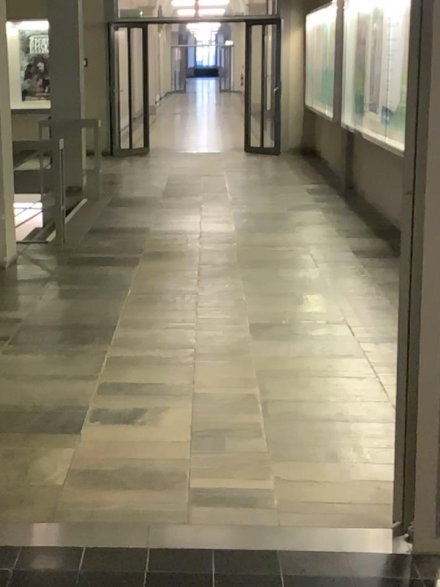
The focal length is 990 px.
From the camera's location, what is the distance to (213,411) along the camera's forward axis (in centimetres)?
434

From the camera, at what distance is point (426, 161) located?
2.91 meters

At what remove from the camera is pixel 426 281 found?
2984 millimetres

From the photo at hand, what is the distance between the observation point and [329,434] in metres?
4.09

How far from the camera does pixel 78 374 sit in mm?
4787

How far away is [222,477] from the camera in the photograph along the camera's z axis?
3684 mm

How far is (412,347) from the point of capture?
9.99ft

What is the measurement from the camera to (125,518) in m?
3.35
